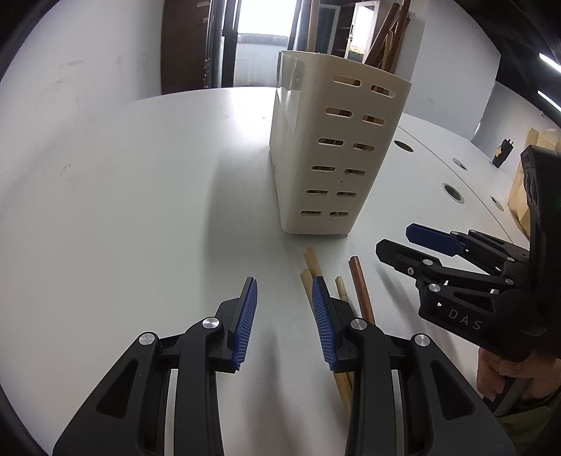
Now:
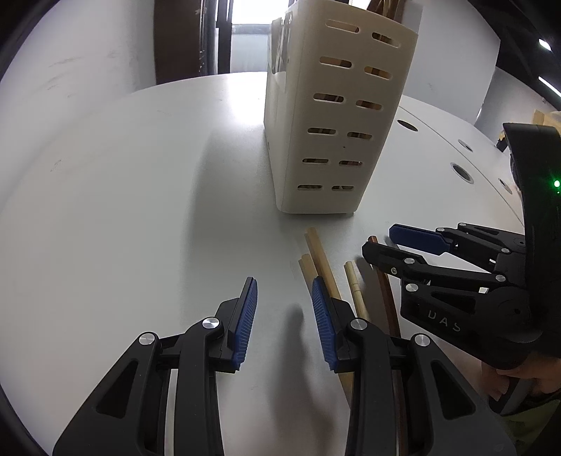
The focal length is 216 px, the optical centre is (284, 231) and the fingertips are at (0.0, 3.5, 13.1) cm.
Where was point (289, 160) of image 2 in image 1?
[295, 190]
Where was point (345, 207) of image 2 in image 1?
[340, 229]
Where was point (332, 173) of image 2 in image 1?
[331, 202]
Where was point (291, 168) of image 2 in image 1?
[296, 197]
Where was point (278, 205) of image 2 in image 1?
[283, 226]
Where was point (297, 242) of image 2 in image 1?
[297, 260]
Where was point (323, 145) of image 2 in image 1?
[324, 179]
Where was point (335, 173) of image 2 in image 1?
[333, 202]
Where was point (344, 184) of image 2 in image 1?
[340, 210]
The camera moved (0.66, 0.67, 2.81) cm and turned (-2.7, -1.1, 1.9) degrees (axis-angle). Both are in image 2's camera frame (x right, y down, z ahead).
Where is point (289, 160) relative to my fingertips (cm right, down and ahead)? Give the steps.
In image 1: (295, 190)
Lens distortion: too large to triangulate
Depth by eye ~ 13.2 cm
Right of the camera ~ 0.4 cm
Down from the camera ~ -4.5 cm
From the fingertips = (right, down, depth) - fingertips = (0.4, -4.5, 13.2) - (0.0, 3.5, 13.1) = (0.4, -8.0, 0.1) cm
Between the fingers? no
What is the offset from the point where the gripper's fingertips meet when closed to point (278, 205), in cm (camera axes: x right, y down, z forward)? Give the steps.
In image 1: (283, 226)
Lens distortion: small
Without the rotation = (283, 226) rotated by (2.7, 1.1, -1.9) degrees = (287, 216)
Disparity in y = 216 - 205 = 11 px
Pixels from centre = 216 - 231 = -15 px
Depth = (focal length * move down - pixels from centre * move ahead) / disparity = (216 * 0.67 - (-15) * 2.81) / 11 = (144.72 - (-42.15)) / 11 = 186.87 / 11 = 17.0 cm
Right of the camera = (x - centre x) * depth / focal length = (278 - 284) * 17.0 / 216 = -0.5 cm
Down from the camera = (y - centre y) * depth / focal length = (205 - 231) * 17.0 / 216 = -2.0 cm
From the fingertips = (right, down, depth) - fingertips = (-0.5, -2.0, 17.0) - (0.0, 3.5, 13.1) = (-0.5, -5.5, 3.9) cm
Between the fingers? no
